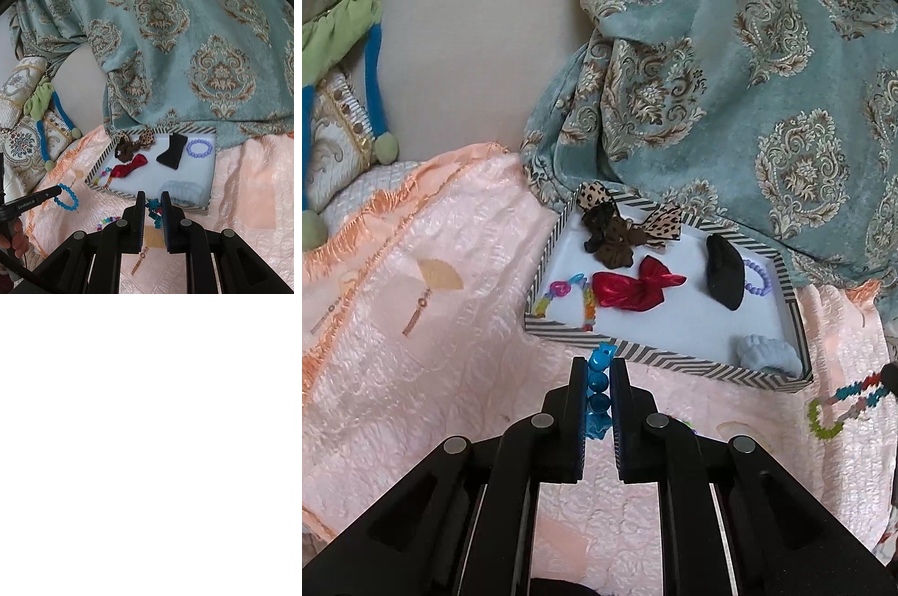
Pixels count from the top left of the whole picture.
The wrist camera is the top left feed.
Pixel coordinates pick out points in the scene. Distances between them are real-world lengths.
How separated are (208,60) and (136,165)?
0.372 meters

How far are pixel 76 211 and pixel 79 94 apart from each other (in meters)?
0.601

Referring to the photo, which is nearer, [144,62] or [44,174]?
[144,62]

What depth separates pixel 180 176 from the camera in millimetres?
306

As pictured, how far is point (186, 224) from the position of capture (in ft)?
0.233

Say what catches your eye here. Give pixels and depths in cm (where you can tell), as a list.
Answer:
- hanging teal curtain (217, 68): 32.0 cm
- striped tray (213, 163)
- black pouch (172, 152): 33.3 cm
- peach bedspread (262, 192): 19.5 cm

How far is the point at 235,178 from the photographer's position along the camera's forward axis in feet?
0.759

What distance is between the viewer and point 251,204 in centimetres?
18.9

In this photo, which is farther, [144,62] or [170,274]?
[144,62]

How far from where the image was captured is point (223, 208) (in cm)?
21.1

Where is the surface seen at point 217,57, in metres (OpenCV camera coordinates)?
(0.198, -0.266, 0.308)

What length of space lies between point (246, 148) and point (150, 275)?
0.327m

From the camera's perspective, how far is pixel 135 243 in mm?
62

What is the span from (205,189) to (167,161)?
113mm

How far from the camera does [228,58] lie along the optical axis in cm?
28.8

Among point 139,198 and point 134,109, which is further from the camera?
point 134,109

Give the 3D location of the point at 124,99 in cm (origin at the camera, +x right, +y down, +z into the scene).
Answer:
(-7.9, -17.1, 47.7)

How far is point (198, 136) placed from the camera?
14.73 inches
